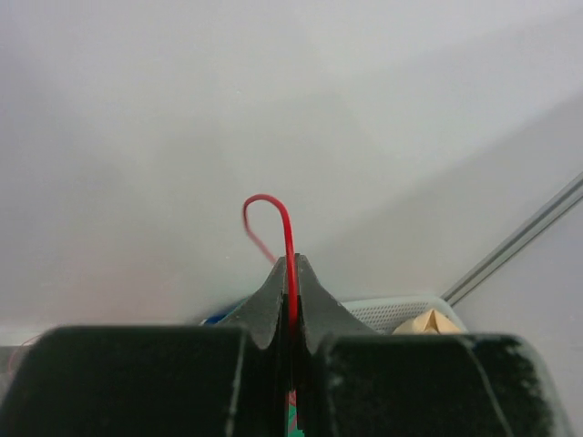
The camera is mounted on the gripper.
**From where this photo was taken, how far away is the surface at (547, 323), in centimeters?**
69.0

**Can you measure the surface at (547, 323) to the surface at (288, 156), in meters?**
0.623

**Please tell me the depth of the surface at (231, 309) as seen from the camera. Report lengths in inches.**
26.2

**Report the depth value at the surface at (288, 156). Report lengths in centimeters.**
45.5

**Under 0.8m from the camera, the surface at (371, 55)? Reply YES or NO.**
YES

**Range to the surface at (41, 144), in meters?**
0.360

